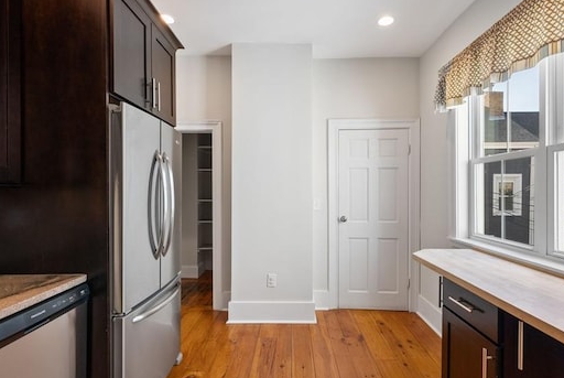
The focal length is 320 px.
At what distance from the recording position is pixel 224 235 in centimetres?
351

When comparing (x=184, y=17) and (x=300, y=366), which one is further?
(x=184, y=17)

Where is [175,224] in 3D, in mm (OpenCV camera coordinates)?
(-767, 258, 2351)

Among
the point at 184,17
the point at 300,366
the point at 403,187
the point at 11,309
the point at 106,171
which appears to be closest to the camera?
the point at 11,309

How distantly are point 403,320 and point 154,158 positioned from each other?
9.23 feet

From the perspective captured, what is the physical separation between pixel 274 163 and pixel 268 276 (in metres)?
1.13

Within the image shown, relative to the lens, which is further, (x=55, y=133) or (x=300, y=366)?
(x=300, y=366)

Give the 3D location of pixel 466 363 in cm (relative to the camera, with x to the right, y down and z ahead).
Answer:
(89, 84, 148)

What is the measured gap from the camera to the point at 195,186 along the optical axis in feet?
16.3

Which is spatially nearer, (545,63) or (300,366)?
(545,63)

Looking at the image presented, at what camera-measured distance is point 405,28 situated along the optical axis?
2847 mm

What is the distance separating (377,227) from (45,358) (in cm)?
294

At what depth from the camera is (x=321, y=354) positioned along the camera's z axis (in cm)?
253

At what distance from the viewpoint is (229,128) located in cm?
355

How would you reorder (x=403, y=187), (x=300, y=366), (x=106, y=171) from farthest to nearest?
(x=403, y=187) → (x=300, y=366) → (x=106, y=171)

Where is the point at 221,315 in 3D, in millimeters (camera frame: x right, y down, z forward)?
(-628, 1343, 3374)

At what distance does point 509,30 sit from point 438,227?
1.70 m

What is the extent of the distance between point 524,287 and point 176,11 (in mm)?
3000

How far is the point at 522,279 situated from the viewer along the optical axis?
4.82 ft

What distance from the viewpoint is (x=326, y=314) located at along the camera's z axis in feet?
11.0

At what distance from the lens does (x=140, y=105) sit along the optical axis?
194cm

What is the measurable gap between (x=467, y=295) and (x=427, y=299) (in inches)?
72.5

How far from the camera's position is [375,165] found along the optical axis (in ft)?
11.4
